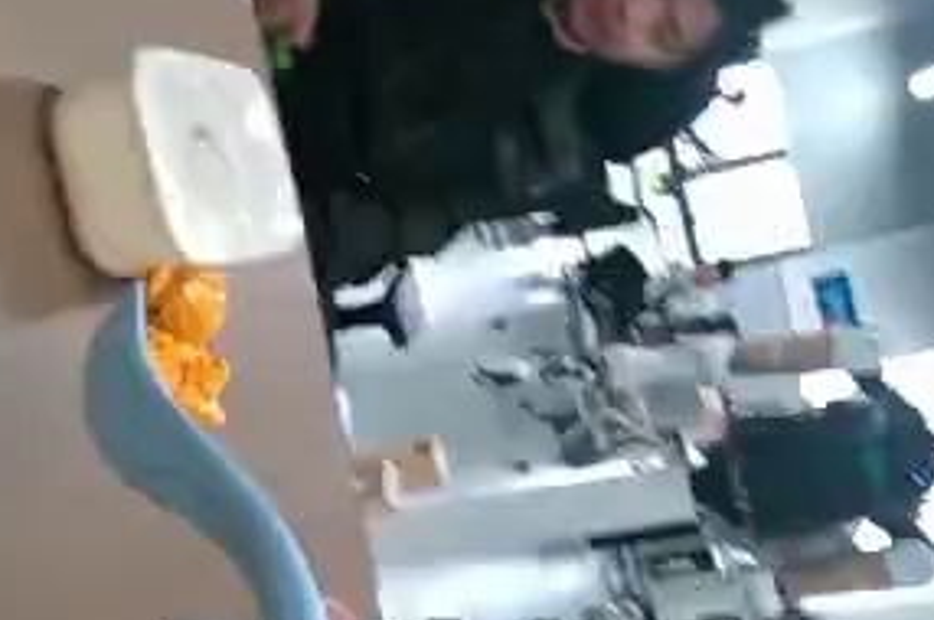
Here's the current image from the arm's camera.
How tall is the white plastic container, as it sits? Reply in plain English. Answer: The white plastic container stands 7.2 cm high.
